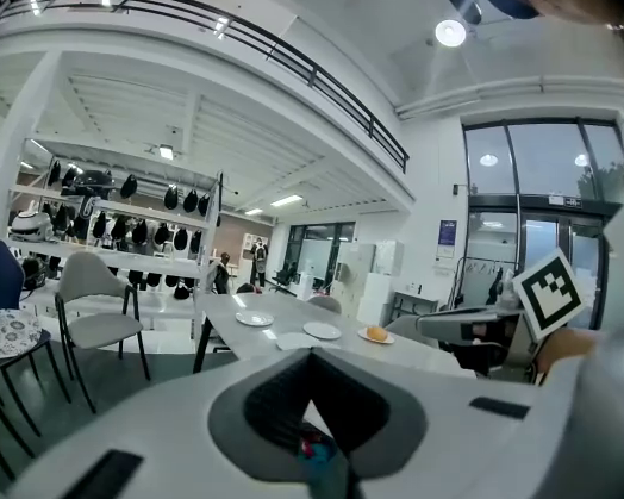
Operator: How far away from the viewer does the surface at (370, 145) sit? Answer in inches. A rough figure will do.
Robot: 91 in
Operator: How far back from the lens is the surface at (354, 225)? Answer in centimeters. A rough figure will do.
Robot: 485 cm
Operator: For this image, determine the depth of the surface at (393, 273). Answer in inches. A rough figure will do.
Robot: 127 in
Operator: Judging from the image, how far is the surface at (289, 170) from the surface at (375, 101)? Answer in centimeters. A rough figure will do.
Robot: 231 cm
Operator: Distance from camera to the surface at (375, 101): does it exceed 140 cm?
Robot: Yep
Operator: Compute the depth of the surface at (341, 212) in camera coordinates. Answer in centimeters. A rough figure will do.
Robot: 485 cm
